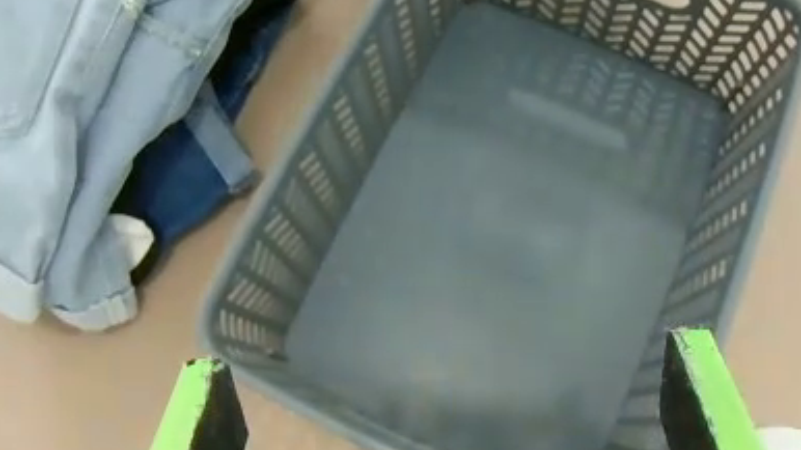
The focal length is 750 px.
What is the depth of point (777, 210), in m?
0.475
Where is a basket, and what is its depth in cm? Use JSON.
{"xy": [519, 185], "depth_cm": 47.1}
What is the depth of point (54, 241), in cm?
36.5
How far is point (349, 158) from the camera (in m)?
0.425
